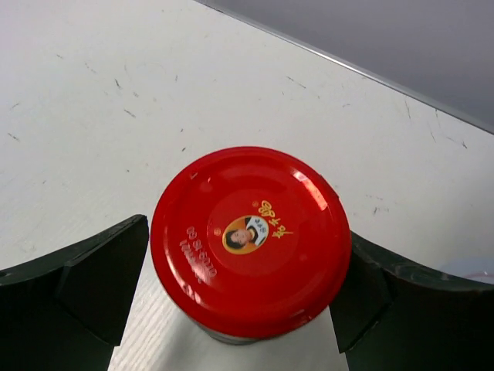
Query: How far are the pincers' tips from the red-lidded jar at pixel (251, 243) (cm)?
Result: 5.6 cm.
